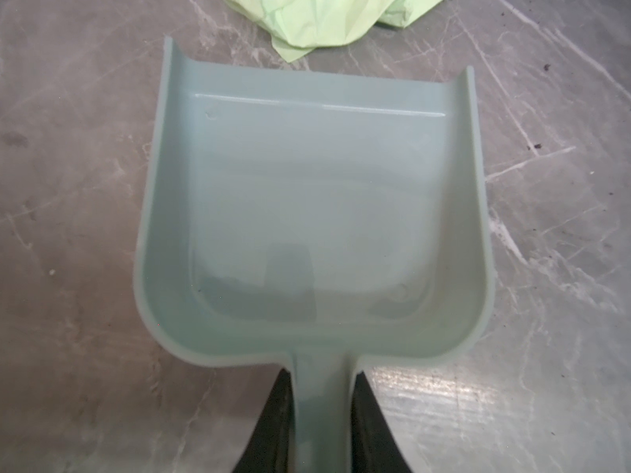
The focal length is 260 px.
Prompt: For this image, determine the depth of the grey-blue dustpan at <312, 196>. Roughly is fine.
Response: 11 cm.

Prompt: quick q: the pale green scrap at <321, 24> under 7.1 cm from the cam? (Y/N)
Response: N.

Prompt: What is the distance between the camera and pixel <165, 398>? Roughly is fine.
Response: 13 cm.

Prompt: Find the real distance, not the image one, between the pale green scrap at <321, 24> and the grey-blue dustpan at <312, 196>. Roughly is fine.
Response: 8 cm.

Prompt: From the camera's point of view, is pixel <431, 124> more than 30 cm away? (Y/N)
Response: N.

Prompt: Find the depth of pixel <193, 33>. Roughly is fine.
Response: 14 cm.

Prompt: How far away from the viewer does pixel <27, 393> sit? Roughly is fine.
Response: 13 cm.

